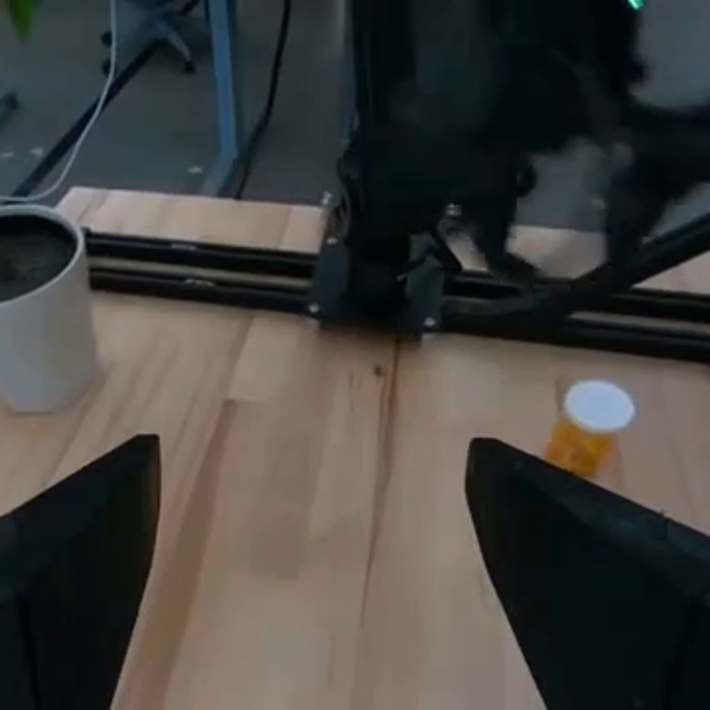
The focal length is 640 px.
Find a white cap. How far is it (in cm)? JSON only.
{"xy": [600, 405], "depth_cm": 45.5}
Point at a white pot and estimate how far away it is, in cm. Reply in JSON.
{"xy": [24, 342], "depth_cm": 48.4}
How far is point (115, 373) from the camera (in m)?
0.589
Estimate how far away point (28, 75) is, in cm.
321.5
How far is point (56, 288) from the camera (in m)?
0.470
